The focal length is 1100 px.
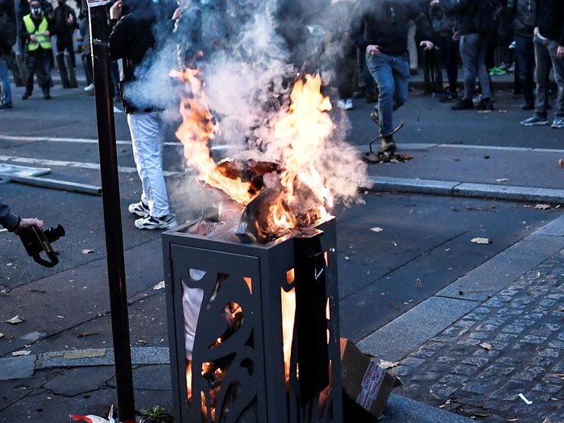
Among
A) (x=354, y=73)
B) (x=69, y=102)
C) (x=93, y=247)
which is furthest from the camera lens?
(x=69, y=102)

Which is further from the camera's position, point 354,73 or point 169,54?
point 354,73

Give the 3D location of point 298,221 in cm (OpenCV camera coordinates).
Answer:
(6, 4, 413)

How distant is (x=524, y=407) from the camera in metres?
4.98

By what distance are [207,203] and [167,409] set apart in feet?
11.3

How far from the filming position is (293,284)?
390 cm

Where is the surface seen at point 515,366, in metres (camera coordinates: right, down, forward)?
(1.15, 0.76, 5.48)

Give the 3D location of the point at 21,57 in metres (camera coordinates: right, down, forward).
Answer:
(-5.08, -3.00, 21.22)

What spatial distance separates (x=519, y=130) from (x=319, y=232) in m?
8.97

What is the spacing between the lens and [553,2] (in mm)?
12374

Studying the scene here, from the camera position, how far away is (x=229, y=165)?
4.23 metres

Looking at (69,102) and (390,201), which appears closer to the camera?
(390,201)

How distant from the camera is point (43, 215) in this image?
9.61 metres

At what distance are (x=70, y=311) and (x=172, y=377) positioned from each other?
2.91m

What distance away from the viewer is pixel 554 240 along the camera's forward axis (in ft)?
25.6

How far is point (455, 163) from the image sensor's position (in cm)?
1075

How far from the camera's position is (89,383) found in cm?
537

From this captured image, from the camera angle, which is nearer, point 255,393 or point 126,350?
point 255,393

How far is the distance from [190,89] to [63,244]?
3.44m

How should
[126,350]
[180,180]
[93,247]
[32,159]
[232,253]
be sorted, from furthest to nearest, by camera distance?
1. [32,159]
2. [180,180]
3. [93,247]
4. [126,350]
5. [232,253]

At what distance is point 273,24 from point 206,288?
8.54 metres

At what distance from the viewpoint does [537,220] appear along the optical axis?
332 inches

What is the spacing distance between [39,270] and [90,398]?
9.45 feet
